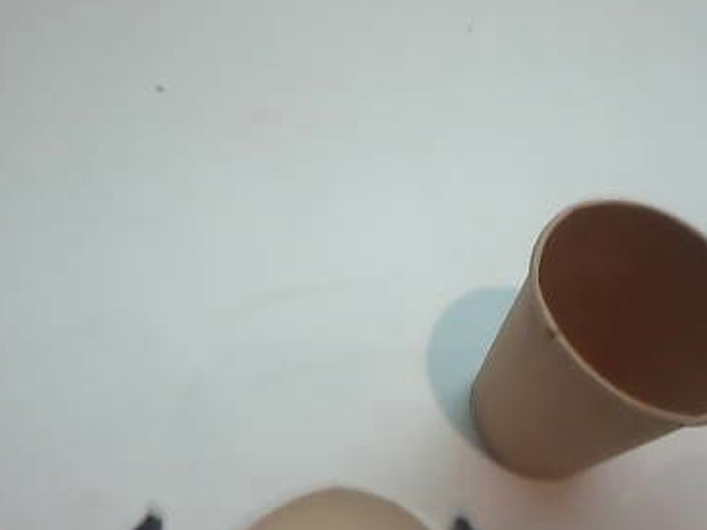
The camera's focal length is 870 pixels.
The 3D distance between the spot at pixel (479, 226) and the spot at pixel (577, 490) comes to 4.6 inches.
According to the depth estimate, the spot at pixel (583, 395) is 9.8 inches from the camera.
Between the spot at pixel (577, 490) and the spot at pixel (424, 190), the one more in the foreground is the spot at pixel (577, 490).
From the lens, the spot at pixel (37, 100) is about 14.5 inches away.
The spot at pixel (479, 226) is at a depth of 15.0 inches.
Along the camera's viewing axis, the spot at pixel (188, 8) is 16.3 inches out.
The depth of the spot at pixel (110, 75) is 15.1 inches.
